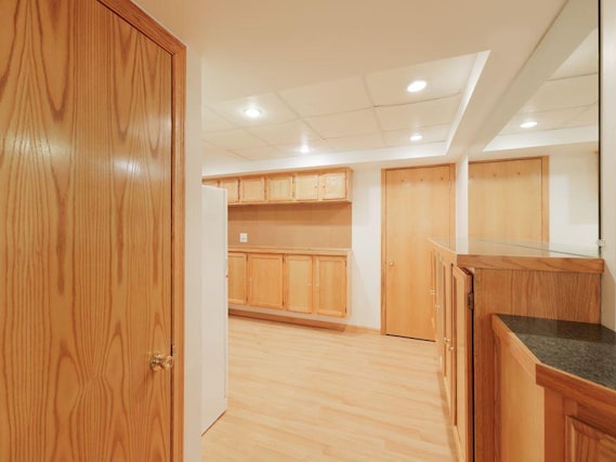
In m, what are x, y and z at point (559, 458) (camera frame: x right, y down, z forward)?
(0.57, 0.52, 0.66)

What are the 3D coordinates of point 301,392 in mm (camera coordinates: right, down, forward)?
(-64, 1374, 2313)

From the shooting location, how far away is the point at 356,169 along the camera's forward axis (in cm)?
379

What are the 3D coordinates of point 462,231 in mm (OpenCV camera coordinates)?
(1675, -1, 3055)

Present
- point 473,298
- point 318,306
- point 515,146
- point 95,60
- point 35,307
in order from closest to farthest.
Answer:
point 35,307, point 95,60, point 473,298, point 515,146, point 318,306

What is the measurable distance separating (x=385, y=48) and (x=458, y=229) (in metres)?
2.62

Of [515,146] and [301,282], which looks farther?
[301,282]

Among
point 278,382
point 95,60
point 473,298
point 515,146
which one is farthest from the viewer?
point 278,382

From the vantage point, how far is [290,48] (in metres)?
1.20

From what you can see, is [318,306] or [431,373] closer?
[431,373]

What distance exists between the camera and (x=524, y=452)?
2.79 feet

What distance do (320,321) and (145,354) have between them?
10.3 feet

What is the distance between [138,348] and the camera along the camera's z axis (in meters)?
0.96

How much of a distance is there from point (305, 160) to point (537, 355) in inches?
130

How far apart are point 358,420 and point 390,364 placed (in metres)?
0.99

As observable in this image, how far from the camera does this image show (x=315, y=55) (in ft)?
4.15

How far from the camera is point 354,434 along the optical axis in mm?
1856

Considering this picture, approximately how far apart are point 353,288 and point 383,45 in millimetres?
3128

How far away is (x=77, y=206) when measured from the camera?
2.52ft

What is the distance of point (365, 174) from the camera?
3.84 metres

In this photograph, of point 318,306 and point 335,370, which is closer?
point 335,370

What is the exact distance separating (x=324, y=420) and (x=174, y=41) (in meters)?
2.44

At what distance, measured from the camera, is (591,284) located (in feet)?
3.04
